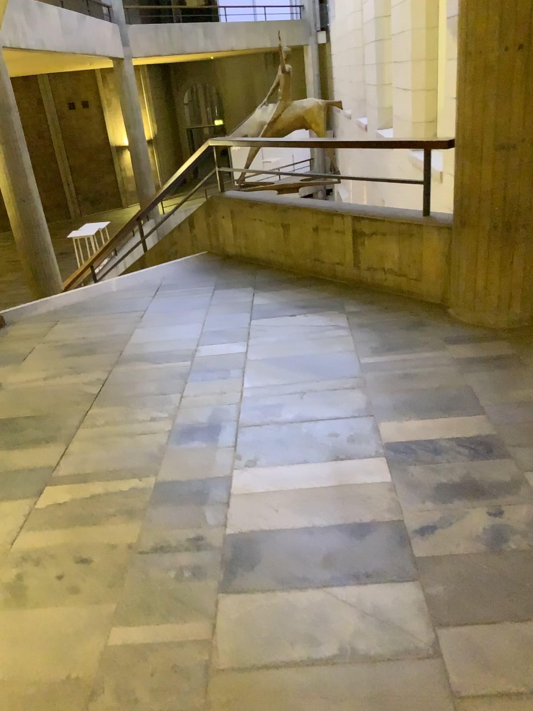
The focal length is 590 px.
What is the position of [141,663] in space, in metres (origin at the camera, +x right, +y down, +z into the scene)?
(-0.33, 0.84, 1.58)

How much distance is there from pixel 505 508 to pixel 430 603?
48 centimetres

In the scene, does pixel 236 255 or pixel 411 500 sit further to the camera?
pixel 236 255

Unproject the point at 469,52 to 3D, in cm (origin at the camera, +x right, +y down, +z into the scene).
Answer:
(96, -139, 279)

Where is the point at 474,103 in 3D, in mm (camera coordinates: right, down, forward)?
(1011, -1182, 2852)

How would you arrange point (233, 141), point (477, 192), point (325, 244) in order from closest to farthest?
point (477, 192)
point (325, 244)
point (233, 141)

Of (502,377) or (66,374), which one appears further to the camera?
(66,374)

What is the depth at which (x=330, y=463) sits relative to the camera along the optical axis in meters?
2.29

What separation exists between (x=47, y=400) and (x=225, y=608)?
1.73 meters

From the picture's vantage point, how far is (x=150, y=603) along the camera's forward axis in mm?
1763

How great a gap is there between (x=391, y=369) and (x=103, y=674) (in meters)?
1.89

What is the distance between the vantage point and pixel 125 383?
3117 millimetres

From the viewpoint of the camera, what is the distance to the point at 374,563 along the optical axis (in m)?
1.80

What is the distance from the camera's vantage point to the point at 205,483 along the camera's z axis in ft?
7.41

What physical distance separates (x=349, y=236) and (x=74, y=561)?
9.16ft

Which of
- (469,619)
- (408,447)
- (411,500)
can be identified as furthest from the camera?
(408,447)

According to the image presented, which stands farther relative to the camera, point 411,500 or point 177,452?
point 177,452

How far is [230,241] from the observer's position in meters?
4.98

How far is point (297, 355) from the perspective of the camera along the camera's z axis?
319 cm

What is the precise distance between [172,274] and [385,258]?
1.84m

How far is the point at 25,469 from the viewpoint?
248cm

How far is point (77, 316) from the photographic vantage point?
13.7ft

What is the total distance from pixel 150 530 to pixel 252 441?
1.98 ft
